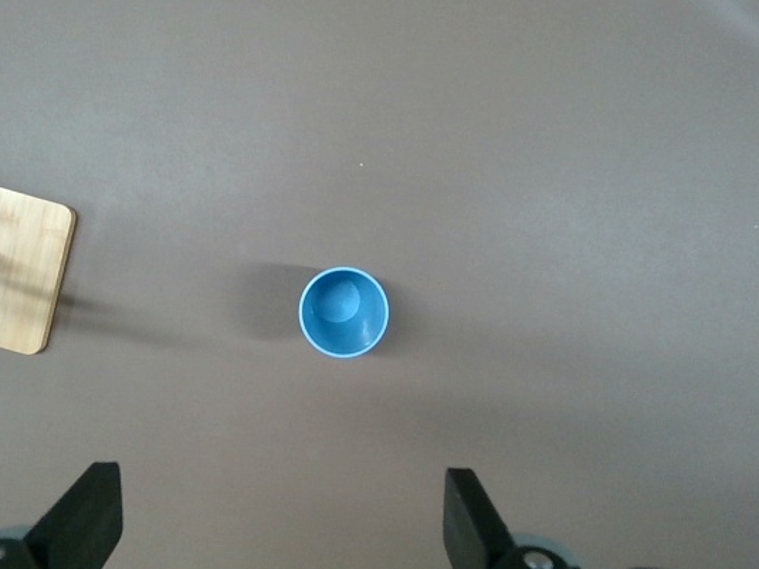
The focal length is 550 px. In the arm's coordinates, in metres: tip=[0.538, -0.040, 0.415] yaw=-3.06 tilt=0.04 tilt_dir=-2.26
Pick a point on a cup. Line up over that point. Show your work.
Cup: at (344, 308)
Spot straight below the gripper: (296, 326)
Gap right in the picture ≈ 0.050 m
Gap up in the picture ≈ 0.018 m
Picture right, in the arm's axes = (cos(yaw), sin(yaw)) = (cos(-3.06), sin(-3.06)) = (-0.997, -0.082)
Picture up, in the arm's axes = (-sin(yaw), cos(yaw)) = (0.082, -0.997)
Move = gap right × picture right + gap up × picture up = 0.050 × (-0.997, -0.082) + 0.018 × (0.082, -0.997) = (-0.048, -0.022) m
New position = tip + move = (0.538, -0.040) + (-0.048, -0.022) = (0.490, -0.062) m
Length of the move = √((-0.048)² + (-0.022)²) = 0.053 m
Already lined up (within 0.02 m)? 0.053 ≥ 0.02, so no
